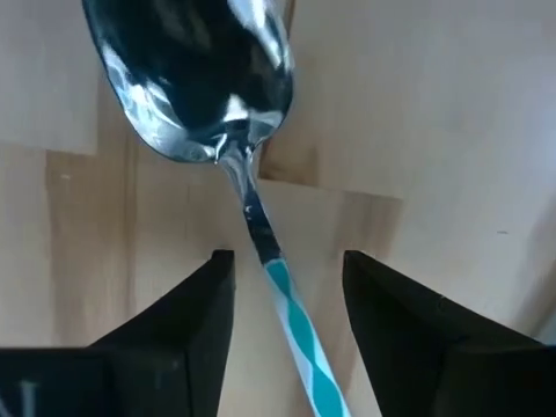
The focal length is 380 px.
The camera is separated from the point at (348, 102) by 4.1 inches.
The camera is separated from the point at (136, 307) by 4.6 inches.
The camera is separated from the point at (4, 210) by 4.0 inches.
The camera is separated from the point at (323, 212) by 4.5 inches.
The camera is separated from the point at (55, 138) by 3.9 inches.
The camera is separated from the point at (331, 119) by 4.2 inches.
